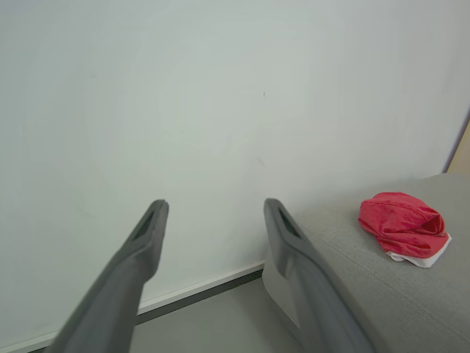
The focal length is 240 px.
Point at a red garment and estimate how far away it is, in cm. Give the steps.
Location: (403, 228)
Edge pixels: (381, 246), (425, 204)
Apparent size = sqrt((425 - 381)^2 + (246 - 204)^2) = 61 px
Actual size ≈ 11.7 cm
Depth = focal length * actual size / apparent size = 240 * 11.7 / 61 = 46.0 cm
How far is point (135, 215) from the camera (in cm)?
51.7
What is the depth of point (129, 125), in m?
0.441
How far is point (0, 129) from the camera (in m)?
0.350
